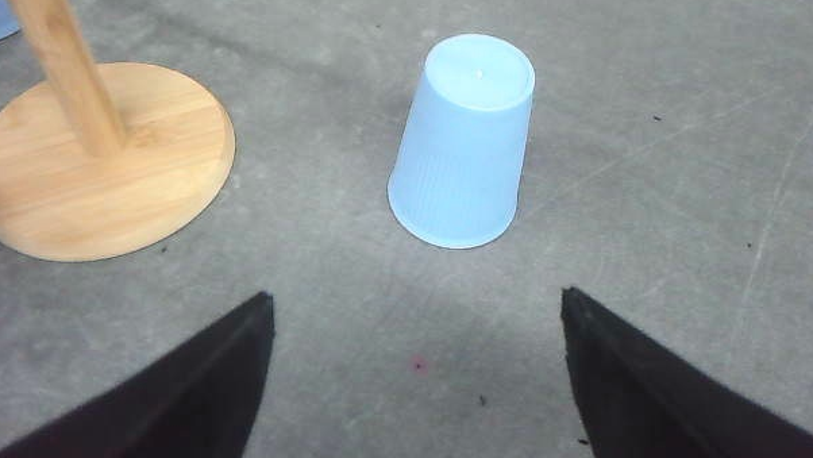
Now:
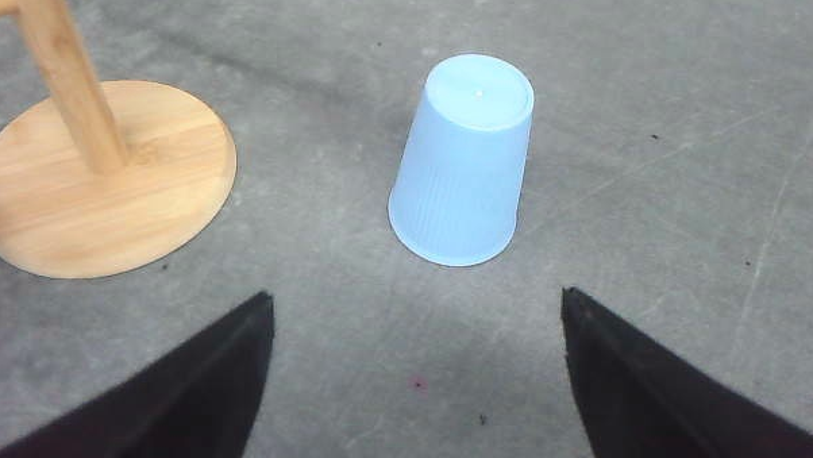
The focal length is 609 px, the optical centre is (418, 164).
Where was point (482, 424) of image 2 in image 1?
[482, 405]
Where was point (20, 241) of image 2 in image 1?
[18, 224]
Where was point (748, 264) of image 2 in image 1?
[750, 246]
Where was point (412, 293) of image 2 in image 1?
[412, 276]
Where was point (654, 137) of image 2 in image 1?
[656, 118]
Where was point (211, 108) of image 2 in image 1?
[209, 91]
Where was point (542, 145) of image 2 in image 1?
[543, 127]
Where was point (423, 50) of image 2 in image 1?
[422, 31]
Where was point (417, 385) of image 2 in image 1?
[418, 366]
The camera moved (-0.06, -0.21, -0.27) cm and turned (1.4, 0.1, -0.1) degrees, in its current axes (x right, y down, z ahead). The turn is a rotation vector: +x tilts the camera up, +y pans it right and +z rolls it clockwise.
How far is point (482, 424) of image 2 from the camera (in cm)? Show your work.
Same point in image 1: (482, 405)
Lens distortion: small
Without the rotation = (482, 405) rotated by (-1.4, -0.1, 0.1) degrees = (481, 422)
Shift in y = 422 - 424 = -2 px, too small to triangulate
Depth by eye: about 31.5 cm
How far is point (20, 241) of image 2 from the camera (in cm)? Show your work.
Same point in image 1: (18, 224)
Lens distortion: small
Without the rotation = (18, 224) rotated by (-1.4, -0.1, 0.1) degrees = (15, 238)
Shift in x = 15 - 20 = -5 px, too small to triangulate
Depth by eye: about 34.7 cm
